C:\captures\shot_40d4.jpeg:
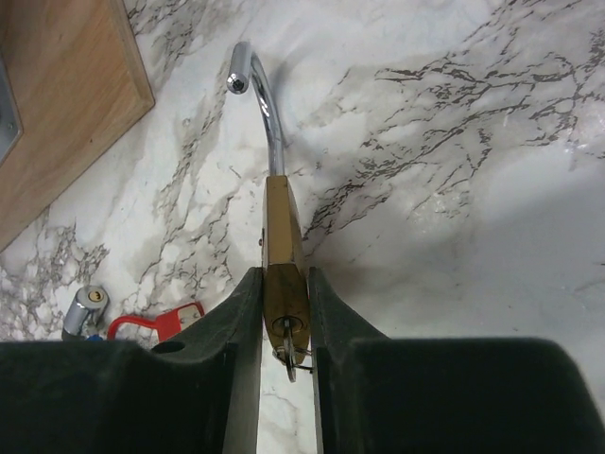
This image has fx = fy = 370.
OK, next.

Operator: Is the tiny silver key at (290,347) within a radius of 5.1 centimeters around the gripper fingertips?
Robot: yes
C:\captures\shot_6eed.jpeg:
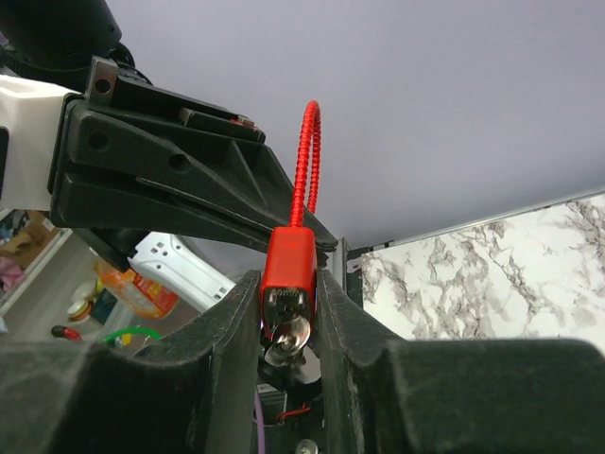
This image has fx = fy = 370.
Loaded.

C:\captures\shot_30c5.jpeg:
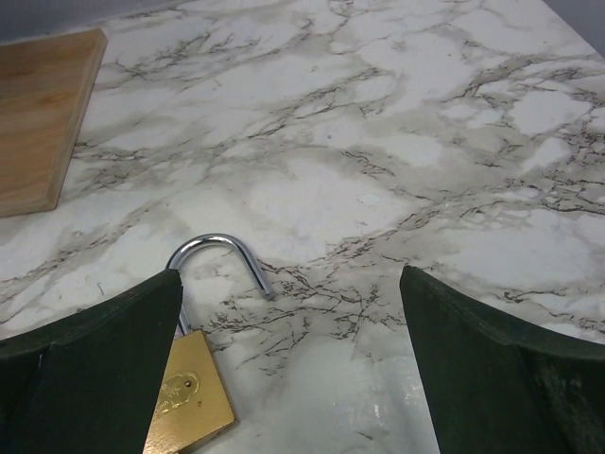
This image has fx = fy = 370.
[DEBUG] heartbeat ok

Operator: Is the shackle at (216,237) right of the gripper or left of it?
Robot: left
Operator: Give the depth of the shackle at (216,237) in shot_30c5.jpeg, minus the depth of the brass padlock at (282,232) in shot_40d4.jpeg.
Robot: 9.7 centimeters
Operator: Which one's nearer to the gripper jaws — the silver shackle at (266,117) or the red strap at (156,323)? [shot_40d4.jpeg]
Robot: the silver shackle
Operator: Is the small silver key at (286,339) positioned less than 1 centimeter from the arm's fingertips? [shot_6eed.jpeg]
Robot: no
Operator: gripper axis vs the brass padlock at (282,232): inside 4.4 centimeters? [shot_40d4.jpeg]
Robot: yes
